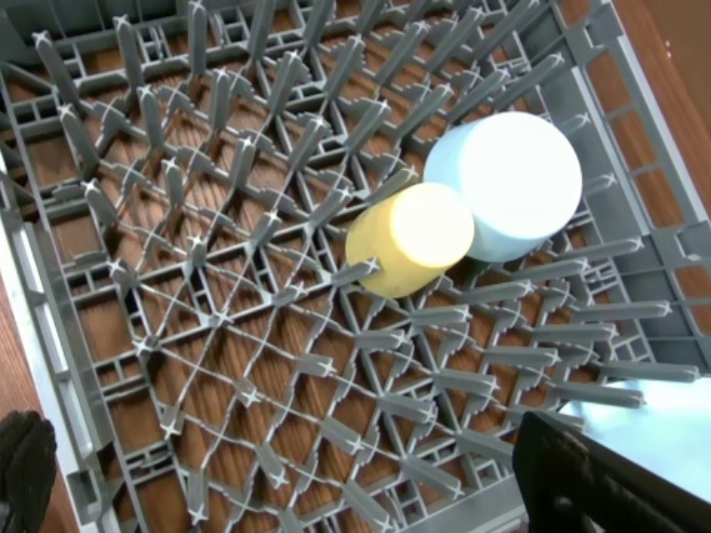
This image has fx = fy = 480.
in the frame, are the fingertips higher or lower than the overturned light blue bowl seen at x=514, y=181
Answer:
The fingertips are lower in the frame.
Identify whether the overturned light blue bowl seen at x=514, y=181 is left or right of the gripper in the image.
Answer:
Right, as far as I can tell.
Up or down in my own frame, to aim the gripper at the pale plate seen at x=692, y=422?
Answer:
The gripper should go down.
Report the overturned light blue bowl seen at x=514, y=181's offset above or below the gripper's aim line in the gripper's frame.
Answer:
It's 2.4 cm down.
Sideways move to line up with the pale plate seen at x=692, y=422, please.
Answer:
It's 30.5 cm to the right.
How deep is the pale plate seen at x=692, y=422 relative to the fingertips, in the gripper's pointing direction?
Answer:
20.1 cm in the pointing direction.
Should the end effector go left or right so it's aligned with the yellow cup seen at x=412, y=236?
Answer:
Should be right.
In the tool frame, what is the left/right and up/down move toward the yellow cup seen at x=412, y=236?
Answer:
It's 8.0 cm to the right and 4.5 cm down in the gripper's frame.
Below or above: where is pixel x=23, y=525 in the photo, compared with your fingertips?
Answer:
In the photo, pixel x=23, y=525 is below the fingertips.
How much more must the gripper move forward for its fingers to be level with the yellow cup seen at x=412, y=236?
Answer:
Around 21.5 cm to go.
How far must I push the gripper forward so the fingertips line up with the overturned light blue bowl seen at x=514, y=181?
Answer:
Roughly 26.9 cm ahead of the tips.
